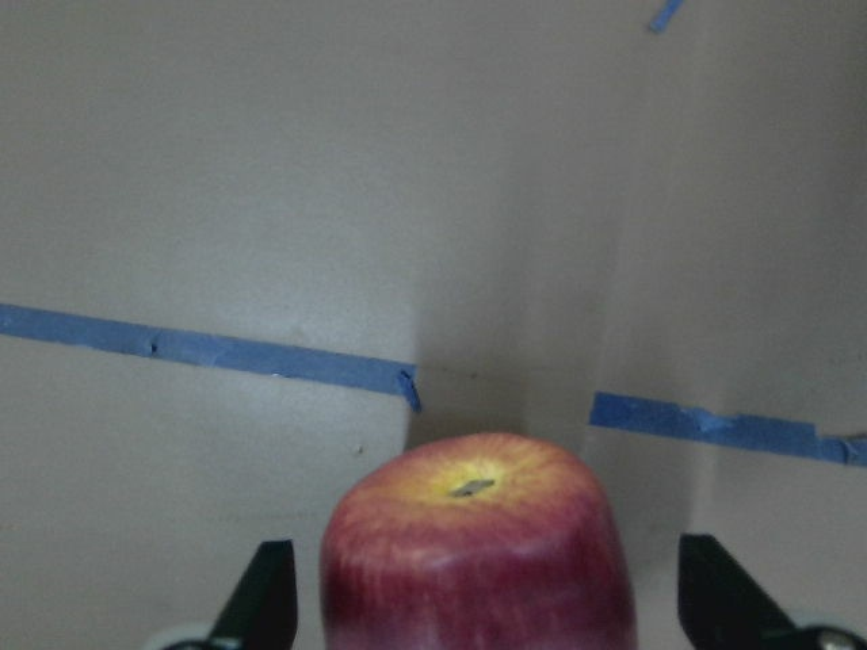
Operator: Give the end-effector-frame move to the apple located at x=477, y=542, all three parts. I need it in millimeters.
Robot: Left by 4 mm, then up by 19 mm, then back by 34 mm
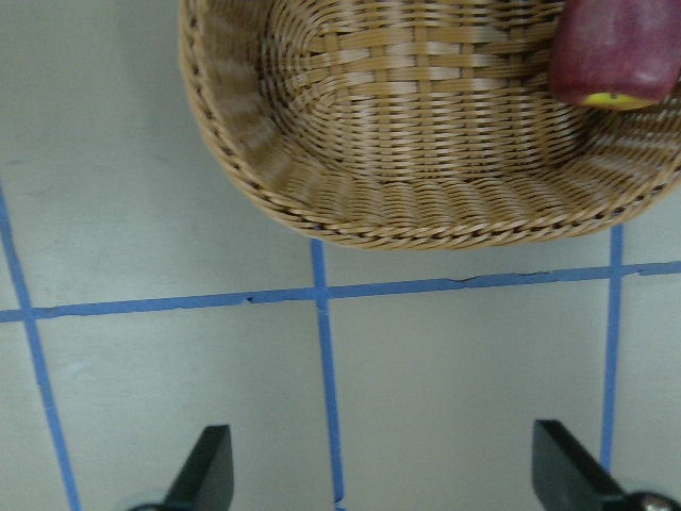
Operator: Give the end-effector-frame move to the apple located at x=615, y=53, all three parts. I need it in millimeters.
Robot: Right by 147 mm, then up by 160 mm, then forward by 146 mm
